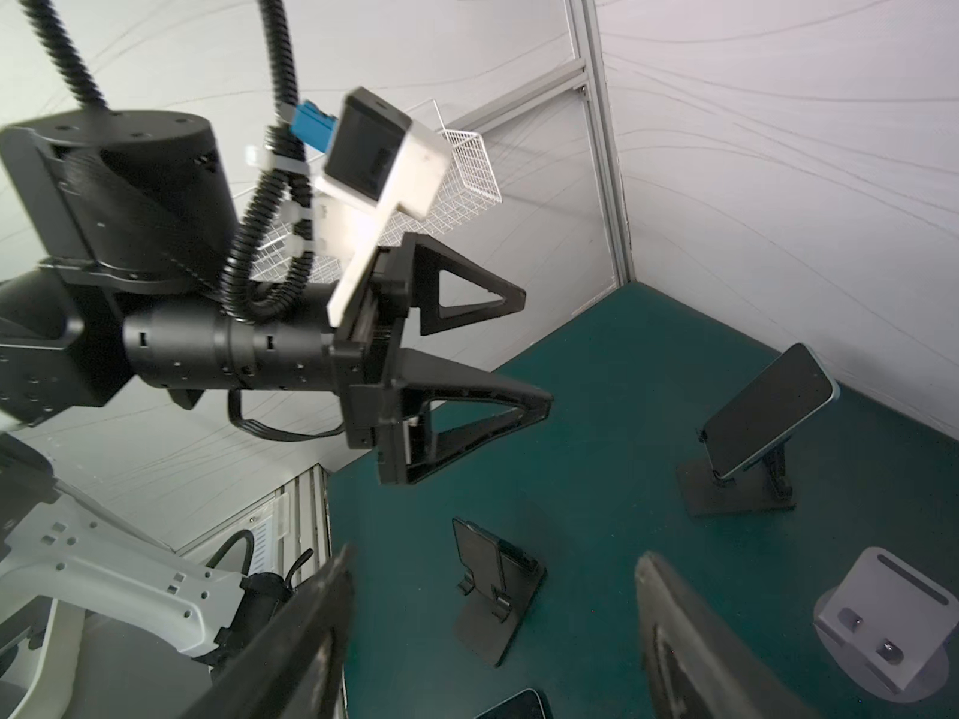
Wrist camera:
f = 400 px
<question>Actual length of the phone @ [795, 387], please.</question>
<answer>143 millimeters.</answer>
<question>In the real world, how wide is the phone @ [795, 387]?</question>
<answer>65 millimeters.</answer>
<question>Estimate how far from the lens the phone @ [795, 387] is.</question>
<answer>386 millimeters.</answer>
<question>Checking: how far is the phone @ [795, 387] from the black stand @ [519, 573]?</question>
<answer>356 millimeters.</answer>
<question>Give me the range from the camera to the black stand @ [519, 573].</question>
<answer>496 millimeters.</answer>
